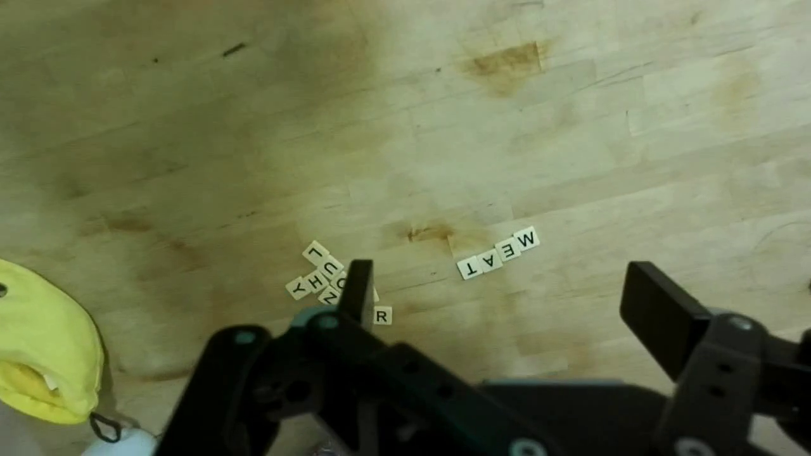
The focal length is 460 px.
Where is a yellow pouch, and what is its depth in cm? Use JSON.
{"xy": [51, 330], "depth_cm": 44.2}
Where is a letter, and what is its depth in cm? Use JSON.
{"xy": [490, 259], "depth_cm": 41.6}
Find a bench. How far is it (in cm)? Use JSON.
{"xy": [570, 159], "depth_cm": 38.7}
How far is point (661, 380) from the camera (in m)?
0.451
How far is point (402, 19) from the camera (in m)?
0.361
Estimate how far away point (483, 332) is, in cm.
44.5
